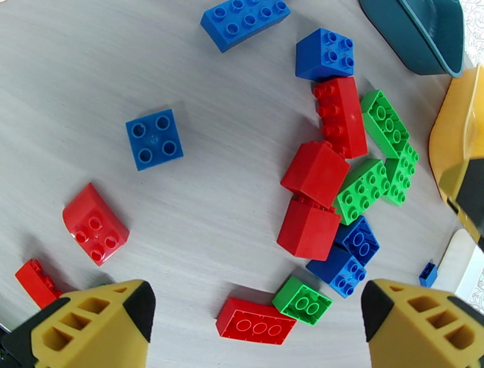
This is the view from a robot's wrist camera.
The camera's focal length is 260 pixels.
The side-to-side move that centers the gripper on the flat red brick @ (256, 321) is 0.4 centimeters to the right.
The axial distance from the jaws to the green brick @ (301, 299) is 7.5 centimeters.
Viewed through the wrist-mounted camera, the flat red brick @ (256, 321) is displaced vertically from the gripper's boresight by 10.5 centimeters down.
I need to move sideways to line up with the green brick @ (301, 299), and the move is 4.5 centimeters to the right.
Looking down the gripper's axis, the fingertips are behind the flat red brick @ (256, 321) by 5.5 centimeters.
